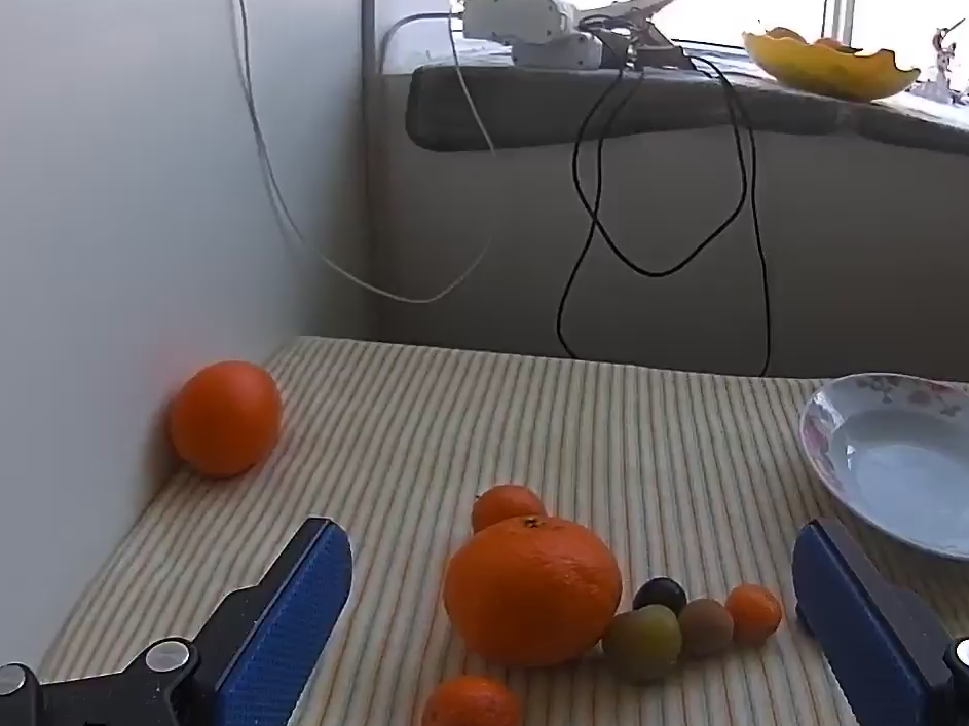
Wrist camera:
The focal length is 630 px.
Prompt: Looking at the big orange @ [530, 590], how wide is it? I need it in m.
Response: Somewhere near 0.071 meters.

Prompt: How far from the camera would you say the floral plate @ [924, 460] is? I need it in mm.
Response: Maybe 366 millimeters.

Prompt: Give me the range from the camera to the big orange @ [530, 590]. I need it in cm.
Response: Roughly 22.8 centimeters from the viewpoint.

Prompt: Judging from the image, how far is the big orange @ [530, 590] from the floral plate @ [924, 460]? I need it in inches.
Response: approx 11.1 inches

